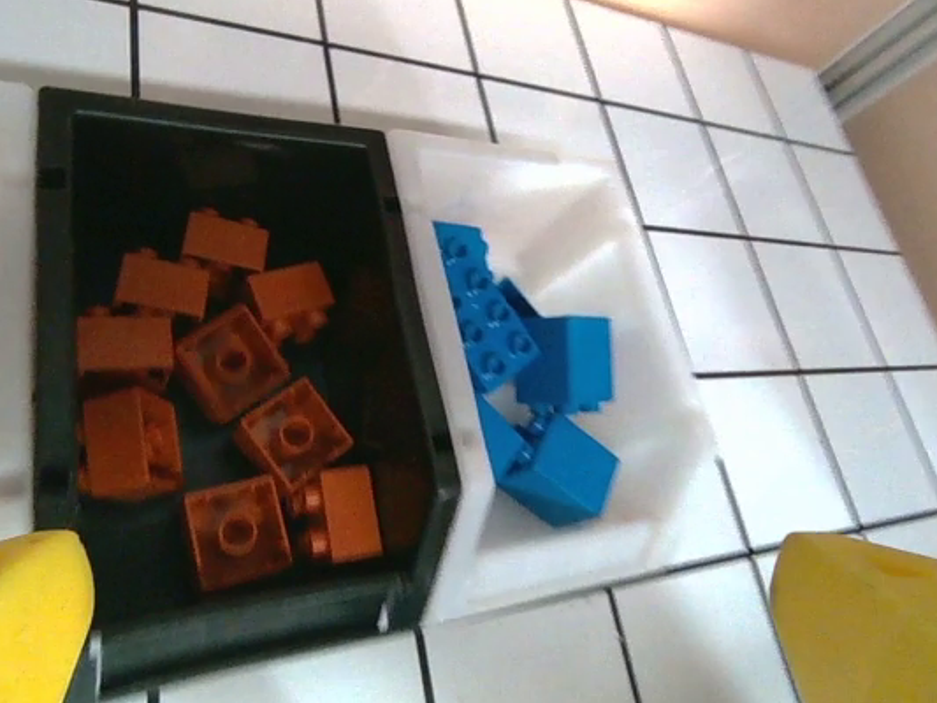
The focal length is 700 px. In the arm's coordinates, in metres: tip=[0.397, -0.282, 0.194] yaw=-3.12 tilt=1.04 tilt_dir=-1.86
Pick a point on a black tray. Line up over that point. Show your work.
Black tray: pixel (50, 275)
Where the gripper would land: (206, 631)
Error right in the image ≈ -0.063 m
Error up in the image ≈ 0.086 m
Image right, in the arm's axes = (cos(yaw), sin(yaw)) = (cos(-3.12), sin(-3.12)) = (-1.000, -0.022)
Image up, in the arm's axes = (-sin(yaw), cos(yaw)) = (0.022, -1.000)
Move = error right · image right + error up · image up = -0.063 · (-1.000, -0.022) + 0.086 · (0.022, -1.000) = (0.065, -0.085) m
Target = tip + move = (0.397, -0.282) + (0.065, -0.085) = (0.462, -0.367) m
Length of the move = √(0.065² + (-0.085)²) = 0.107 m
Lined up before the move (within 0.02 m)? 0.107 ≥ 0.02, so no
